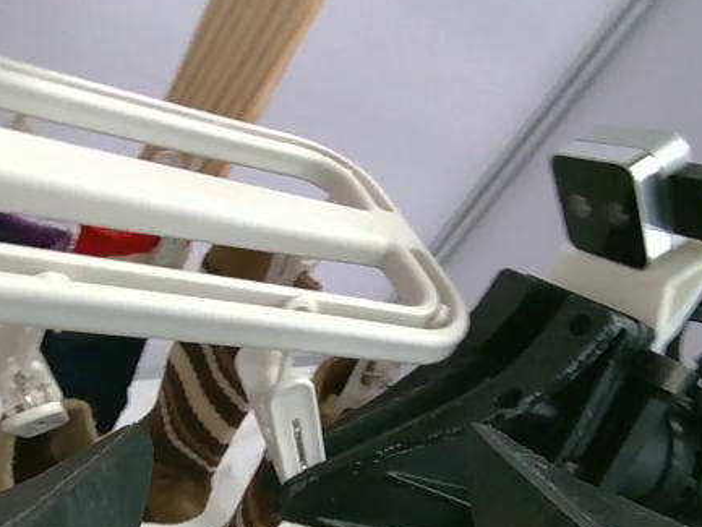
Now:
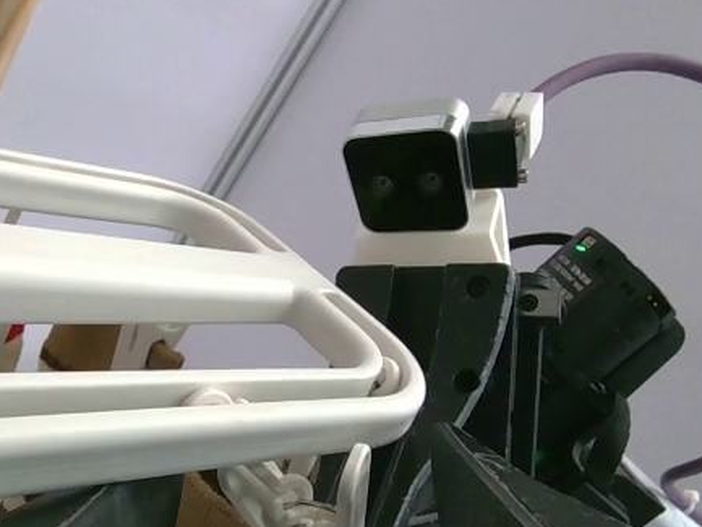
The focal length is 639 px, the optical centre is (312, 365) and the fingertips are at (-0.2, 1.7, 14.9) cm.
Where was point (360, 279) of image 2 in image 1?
[507, 282]
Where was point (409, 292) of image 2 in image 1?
[545, 311]
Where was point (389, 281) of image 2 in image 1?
[522, 291]
